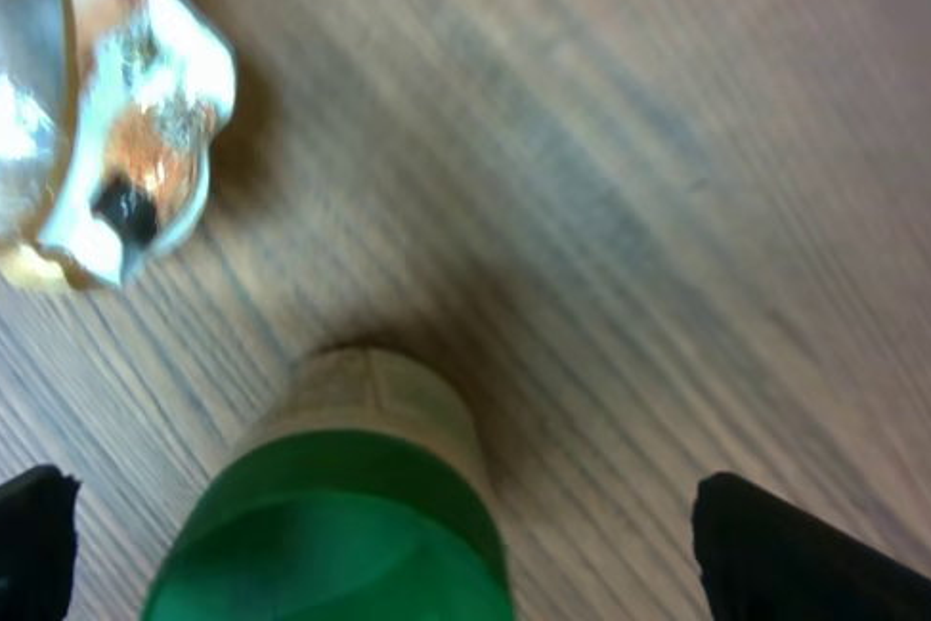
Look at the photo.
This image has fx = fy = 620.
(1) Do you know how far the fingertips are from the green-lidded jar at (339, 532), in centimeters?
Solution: Approximately 1.2 centimeters.
